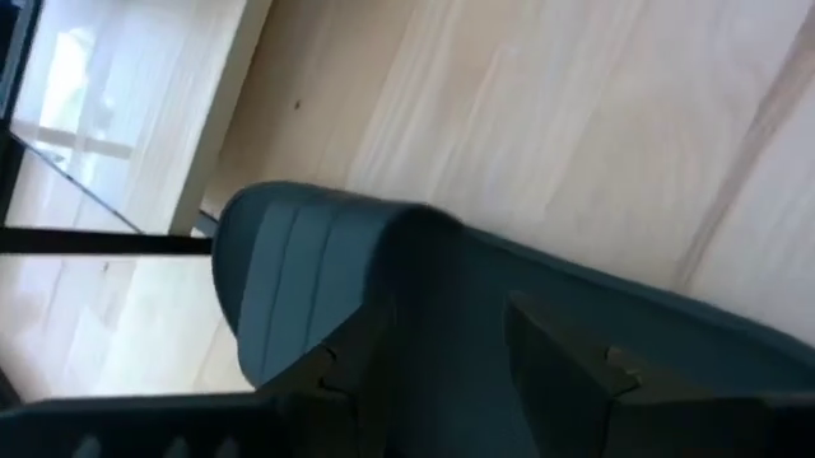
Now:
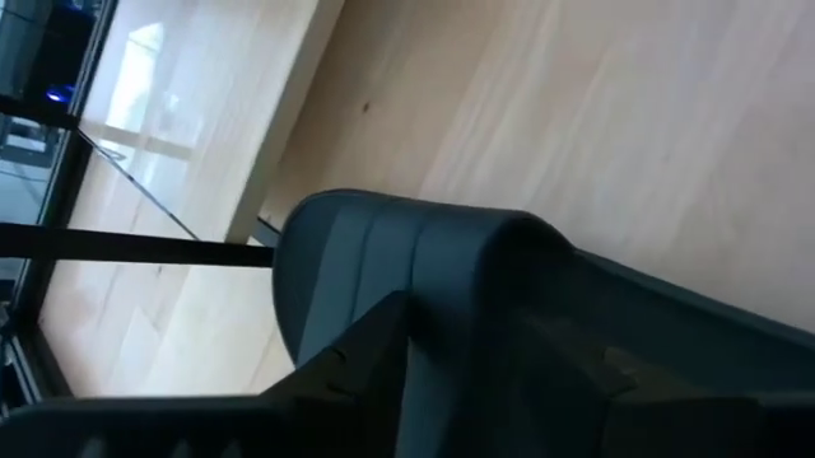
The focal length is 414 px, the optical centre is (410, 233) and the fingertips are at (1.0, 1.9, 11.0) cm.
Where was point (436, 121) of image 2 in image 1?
[358, 115]
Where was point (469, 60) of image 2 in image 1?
[385, 60]
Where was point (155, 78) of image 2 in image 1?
[90, 79]
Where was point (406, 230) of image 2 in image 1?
[322, 221]
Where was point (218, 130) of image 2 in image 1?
[157, 128]
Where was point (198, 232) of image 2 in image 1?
[141, 226]
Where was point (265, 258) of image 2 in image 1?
[205, 249]
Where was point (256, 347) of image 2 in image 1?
[204, 339]
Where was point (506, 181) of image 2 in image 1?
[418, 167]
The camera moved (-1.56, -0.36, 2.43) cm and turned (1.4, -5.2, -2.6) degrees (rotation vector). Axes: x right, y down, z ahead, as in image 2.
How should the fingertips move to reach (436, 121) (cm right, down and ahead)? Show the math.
Same point in image 1: (358, 115)
Lens distortion: small
With the camera's turn undone = (358, 115) rotated by (-1.4, 5.2, 2.6) degrees = (401, 125)
Disparity in x = 401 − 436 = -35 px
Pixels from centre = 401 − 410 = -9 px
Depth = (focal length × move right − pixels from centre × move ahead) / disparity = (414 × (-1.56) − (-9) × 2.43) / (-35) = (-645.84 − (-21.87)) / (-35) = -623.97 / (-35) = 17.8 cm
Right of the camera = (x − centre x) × depth / focal length = (436 − 410) × 17.8 / 414 = 1.1 cm
Down from the camera = (y − centre y) × depth / focal length = (121 − 233) × 17.8 / 414 = -4.8 cm
Offset = (right, down, depth) − fingertips = (1.1, -4.8, 17.8) − (1.0, 1.9, 11.0) = (0.1, -6.7, 6.8) cm
Between the fingers? no
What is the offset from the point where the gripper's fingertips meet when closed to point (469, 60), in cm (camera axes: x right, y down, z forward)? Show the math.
Same point in image 1: (385, 60)
Lens distortion: small
With the camera's turn undone = (385, 60) rotated by (-1.4, 5.2, 2.6) degrees = (430, 72)
Disparity in x = 430 − 469 = -39 px
Pixels from centre = 430 − 410 = 20 px
Depth = (focal length × move right − pixels from centre × move ahead) / disparity = (414 × (-1.56) − 20 × 2.43) / (-39) = (-645.84 − 48.6) / (-39) = -694.44 / (-39) = 17.8 cm
Right of the camera = (x − centre x) × depth / focal length = (469 − 410) × 17.8 / 414 = 2.5 cm
Down from the camera = (y − centre y) × depth / focal length = (60 − 233) × 17.8 / 414 = -7.4 cm
Offset = (right, down, depth) − fingertips = (2.5, -7.4, 17.8) − (1.0, 1.9, 11.0) = (1.5, -9.3, 6.8) cm
Between the fingers? no
